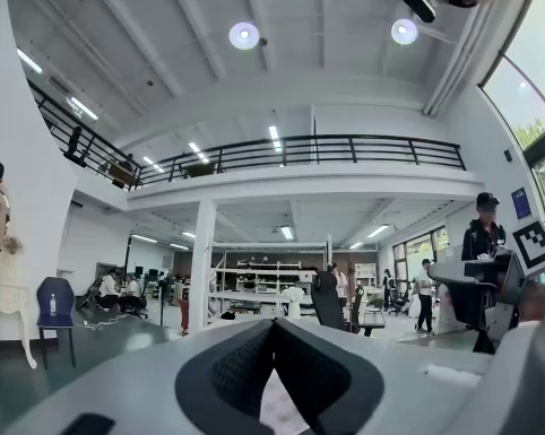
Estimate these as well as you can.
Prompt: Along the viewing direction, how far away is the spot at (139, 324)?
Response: ~2368mm

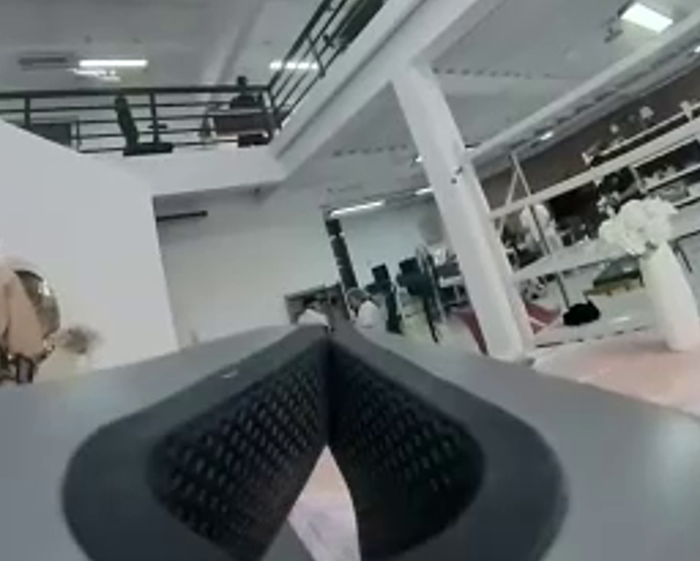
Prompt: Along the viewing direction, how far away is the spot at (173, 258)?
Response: ~5277mm

